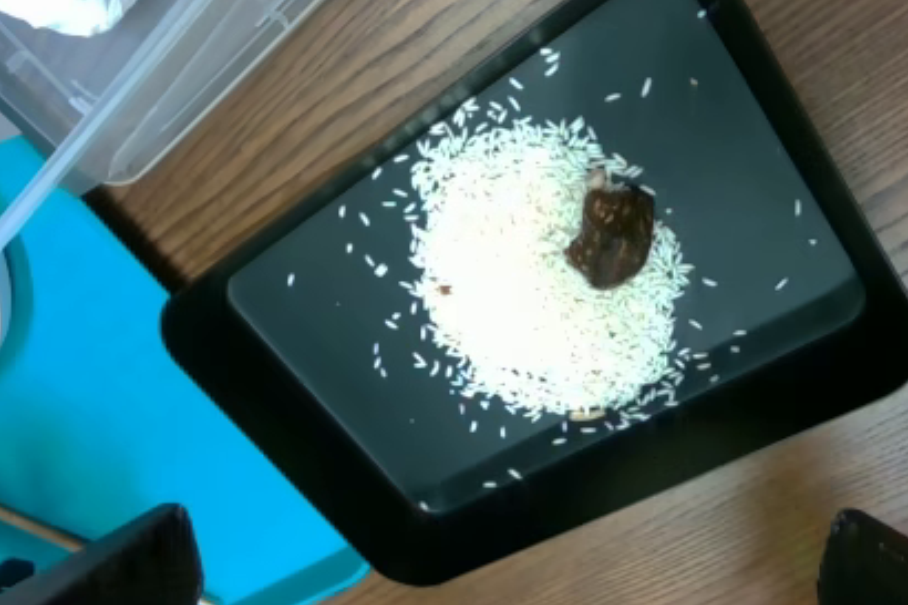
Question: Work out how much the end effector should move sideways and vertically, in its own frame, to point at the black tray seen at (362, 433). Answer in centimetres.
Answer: 8 cm to the left and 15 cm down.

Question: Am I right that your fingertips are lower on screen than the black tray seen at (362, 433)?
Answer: Yes.

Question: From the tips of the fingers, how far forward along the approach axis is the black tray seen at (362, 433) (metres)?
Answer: 0.23 m.

